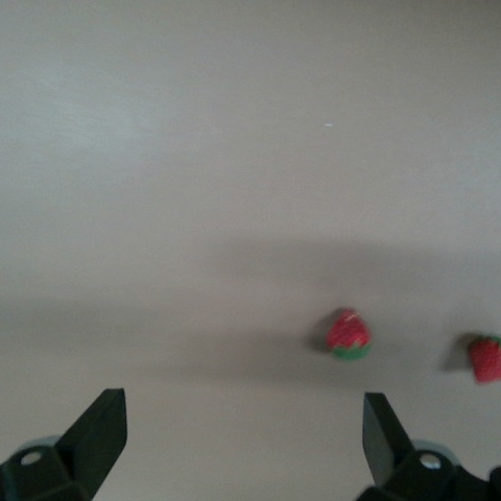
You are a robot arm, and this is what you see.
You're trying to reach the strawberry at (492,352). Move left or right? Right
Tool tip moves 0.3m along its heading. Still short of the strawberry at (492,352) afterwards? Return a boolean. False
